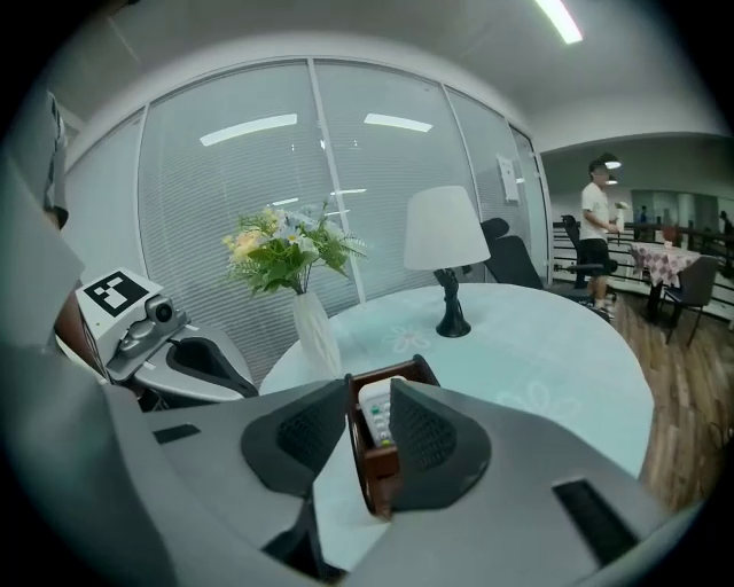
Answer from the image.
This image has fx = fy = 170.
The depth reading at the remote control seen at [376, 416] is 15 centimetres.
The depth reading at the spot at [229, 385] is 10 centimetres.
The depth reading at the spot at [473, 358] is 33 centimetres.
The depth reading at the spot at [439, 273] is 43 centimetres.
